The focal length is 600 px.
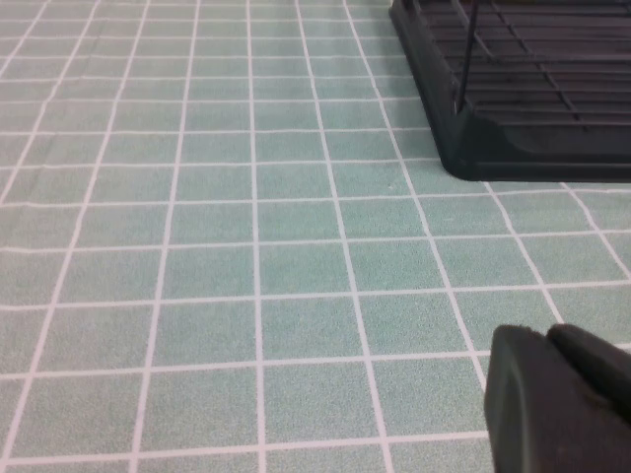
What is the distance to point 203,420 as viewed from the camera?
26.0 cm

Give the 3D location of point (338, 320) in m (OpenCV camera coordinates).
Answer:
(0.015, 0.039, 0.302)

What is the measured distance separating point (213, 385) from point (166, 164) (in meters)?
0.200

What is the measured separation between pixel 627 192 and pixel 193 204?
0.273 metres

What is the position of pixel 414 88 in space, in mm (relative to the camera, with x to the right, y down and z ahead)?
(88, -131, 503)

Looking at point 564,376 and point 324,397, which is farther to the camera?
point 324,397

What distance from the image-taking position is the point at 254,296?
0.318 m

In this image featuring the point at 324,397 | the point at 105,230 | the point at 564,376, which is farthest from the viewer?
the point at 105,230

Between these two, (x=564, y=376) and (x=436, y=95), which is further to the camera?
(x=436, y=95)

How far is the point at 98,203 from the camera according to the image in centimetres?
38.7

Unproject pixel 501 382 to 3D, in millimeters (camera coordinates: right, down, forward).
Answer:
(32, 23, 102)

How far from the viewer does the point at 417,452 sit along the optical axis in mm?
245

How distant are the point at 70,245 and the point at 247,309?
122 millimetres

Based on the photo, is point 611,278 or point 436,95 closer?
point 611,278

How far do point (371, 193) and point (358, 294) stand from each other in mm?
93

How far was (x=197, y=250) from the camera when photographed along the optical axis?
349mm

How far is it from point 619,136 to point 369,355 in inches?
9.13

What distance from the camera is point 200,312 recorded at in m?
0.310

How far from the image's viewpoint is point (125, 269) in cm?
33.8

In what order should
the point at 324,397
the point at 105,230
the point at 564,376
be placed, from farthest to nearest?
the point at 105,230 > the point at 324,397 > the point at 564,376

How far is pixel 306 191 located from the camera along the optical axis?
0.391 meters

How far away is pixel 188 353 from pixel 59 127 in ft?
0.868

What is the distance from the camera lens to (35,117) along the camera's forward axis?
0.479 metres
